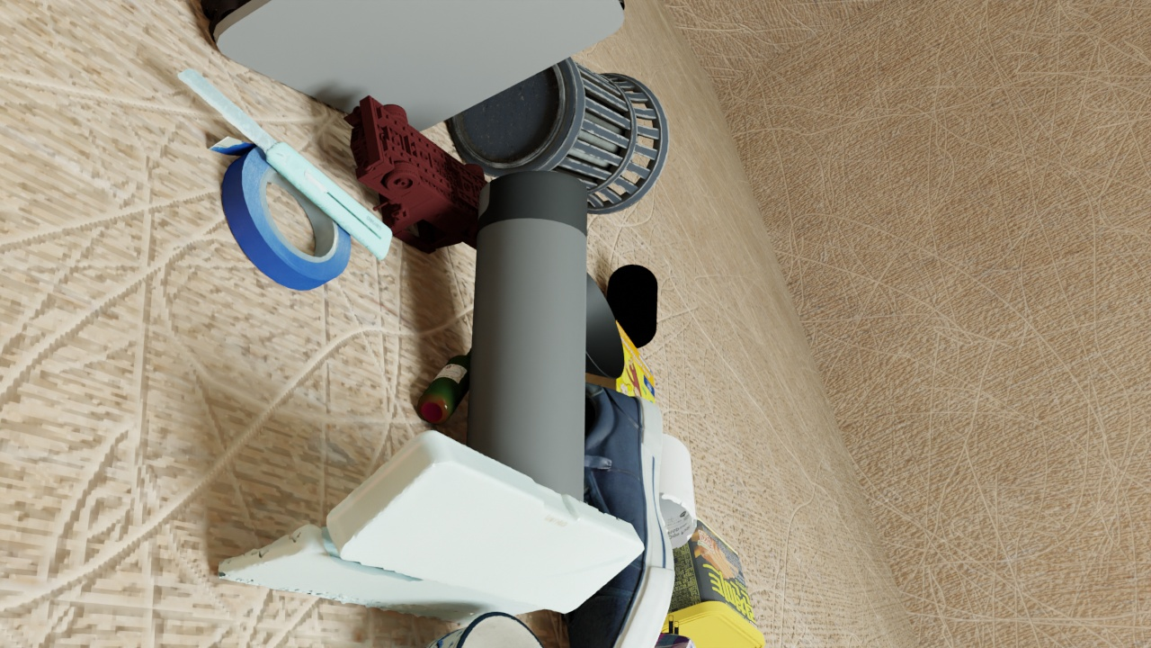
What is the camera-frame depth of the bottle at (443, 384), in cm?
60.8
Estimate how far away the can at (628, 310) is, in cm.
100.5
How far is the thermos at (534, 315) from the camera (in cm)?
59.3
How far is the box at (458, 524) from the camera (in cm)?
42.4
